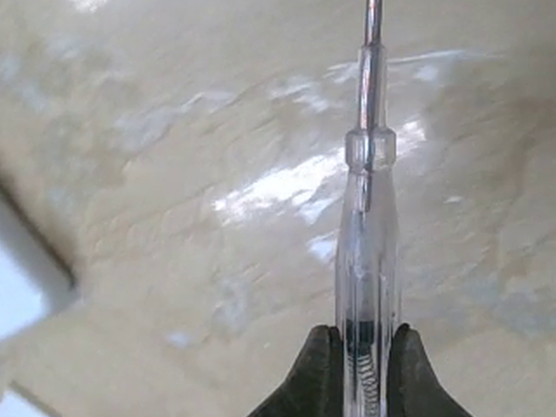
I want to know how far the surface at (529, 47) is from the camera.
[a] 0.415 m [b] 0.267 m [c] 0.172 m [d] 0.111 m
c
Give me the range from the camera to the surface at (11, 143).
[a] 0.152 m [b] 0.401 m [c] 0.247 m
c
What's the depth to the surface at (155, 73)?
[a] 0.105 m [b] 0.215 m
b
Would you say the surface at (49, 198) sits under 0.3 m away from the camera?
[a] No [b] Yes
b
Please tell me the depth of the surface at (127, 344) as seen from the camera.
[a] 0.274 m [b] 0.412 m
a
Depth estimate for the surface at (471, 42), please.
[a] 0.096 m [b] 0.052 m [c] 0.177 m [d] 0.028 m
c
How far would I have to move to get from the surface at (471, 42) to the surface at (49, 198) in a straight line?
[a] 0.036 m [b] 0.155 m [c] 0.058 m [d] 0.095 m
b
